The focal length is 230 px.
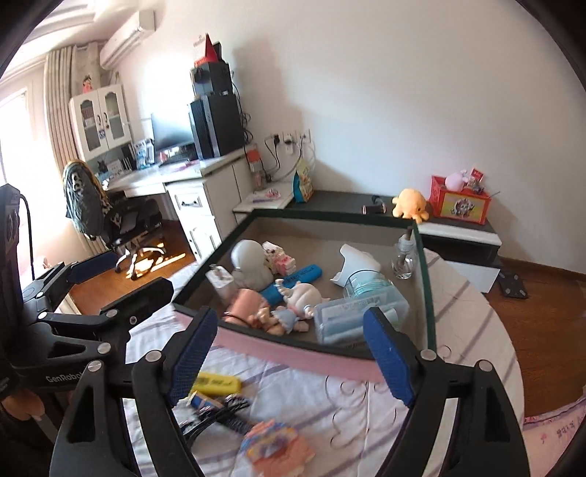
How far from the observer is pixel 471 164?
0.914 meters

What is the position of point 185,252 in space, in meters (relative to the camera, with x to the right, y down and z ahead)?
(-0.873, 0.008, 1.767)

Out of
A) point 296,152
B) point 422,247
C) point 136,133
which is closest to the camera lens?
point 422,247

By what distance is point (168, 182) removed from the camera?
1.106m

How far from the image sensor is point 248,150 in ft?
4.259

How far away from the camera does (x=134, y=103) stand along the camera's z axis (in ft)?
4.790

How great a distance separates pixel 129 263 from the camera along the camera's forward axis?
5.693 ft

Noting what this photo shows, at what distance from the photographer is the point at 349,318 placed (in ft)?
0.647

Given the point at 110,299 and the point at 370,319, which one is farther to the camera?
the point at 110,299

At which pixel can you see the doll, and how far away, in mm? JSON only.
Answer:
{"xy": [296, 300], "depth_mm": 244}

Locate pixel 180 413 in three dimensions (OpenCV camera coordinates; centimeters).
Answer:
(-11.5, 17.2, 17.3)

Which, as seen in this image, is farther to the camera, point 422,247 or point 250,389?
point 422,247

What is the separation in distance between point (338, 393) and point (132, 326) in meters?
0.188

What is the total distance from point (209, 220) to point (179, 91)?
1.171 metres

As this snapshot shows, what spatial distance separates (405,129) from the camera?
98.8 cm

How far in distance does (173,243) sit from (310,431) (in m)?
2.103

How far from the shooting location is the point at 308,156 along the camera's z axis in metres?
1.302

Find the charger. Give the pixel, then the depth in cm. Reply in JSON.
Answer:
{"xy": [219, 280], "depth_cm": 26.7}

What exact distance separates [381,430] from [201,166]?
121.0 cm
